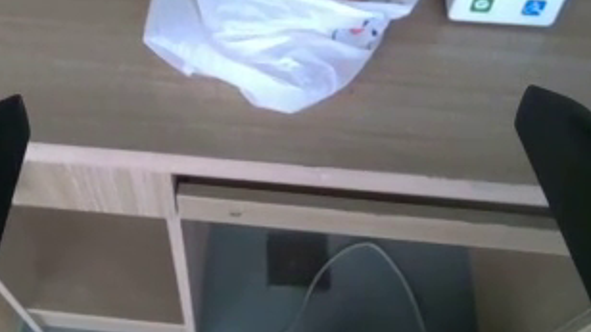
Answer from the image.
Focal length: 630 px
In this photo, of pixel (114,308) and pixel (227,108), the more distant one is pixel (114,308).
As far as I can tell, pixel (45,171) is fifty-three centimetres from the camera.
Looking through the camera, pixel (513,212) is about sixty centimetres away.
Pixel (279,129) lies at roughly fifty centimetres from the camera.
As far as I can tell, pixel (217,150) is forty-eight centimetres from the camera.
Seen from the camera, pixel (538,319) lies at a depth of ninety-four centimetres.
